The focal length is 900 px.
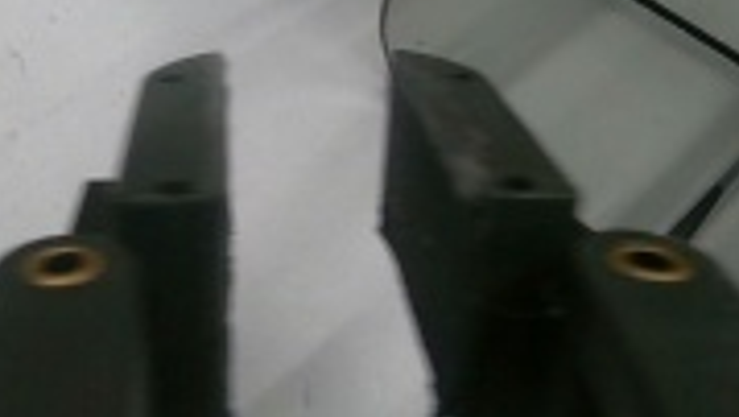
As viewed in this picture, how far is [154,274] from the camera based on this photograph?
7.6cm

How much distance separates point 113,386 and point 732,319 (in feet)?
0.157

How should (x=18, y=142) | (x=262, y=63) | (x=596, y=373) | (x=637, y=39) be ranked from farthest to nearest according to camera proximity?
(x=637, y=39)
(x=262, y=63)
(x=18, y=142)
(x=596, y=373)

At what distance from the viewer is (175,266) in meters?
0.076

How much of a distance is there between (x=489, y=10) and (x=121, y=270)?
0.411 ft

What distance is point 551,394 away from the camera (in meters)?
0.086

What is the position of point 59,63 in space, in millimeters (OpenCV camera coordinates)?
(-55, -26, 154)

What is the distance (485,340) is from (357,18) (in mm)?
102

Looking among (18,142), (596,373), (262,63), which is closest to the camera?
(596,373)

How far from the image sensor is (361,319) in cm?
13.6

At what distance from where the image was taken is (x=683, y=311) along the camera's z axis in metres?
0.075

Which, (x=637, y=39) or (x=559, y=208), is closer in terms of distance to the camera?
(x=559, y=208)

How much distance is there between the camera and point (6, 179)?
0.451 feet

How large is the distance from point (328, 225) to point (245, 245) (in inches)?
0.56

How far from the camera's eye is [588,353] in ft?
0.253

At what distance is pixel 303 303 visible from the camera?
0.136 metres

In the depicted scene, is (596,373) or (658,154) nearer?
(596,373)

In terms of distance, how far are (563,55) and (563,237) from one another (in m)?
0.102

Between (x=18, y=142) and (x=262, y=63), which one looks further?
(x=262, y=63)

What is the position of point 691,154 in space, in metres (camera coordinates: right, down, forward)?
(0.057, -0.010, 0.168)

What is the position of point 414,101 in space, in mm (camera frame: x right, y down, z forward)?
(5, -12, 98)

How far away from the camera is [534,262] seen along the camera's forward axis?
8.3 centimetres

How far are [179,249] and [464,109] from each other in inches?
1.42
